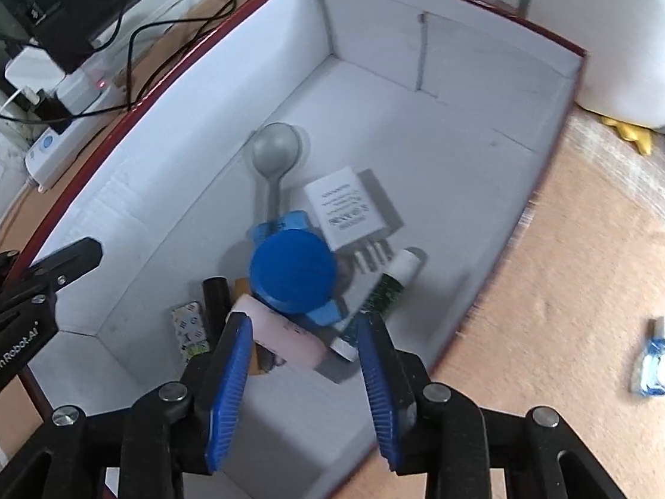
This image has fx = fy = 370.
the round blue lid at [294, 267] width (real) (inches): 1.9
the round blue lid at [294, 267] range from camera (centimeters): 20.6
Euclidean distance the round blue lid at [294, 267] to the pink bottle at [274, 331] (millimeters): 38
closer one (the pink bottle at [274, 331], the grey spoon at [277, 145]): pink bottle
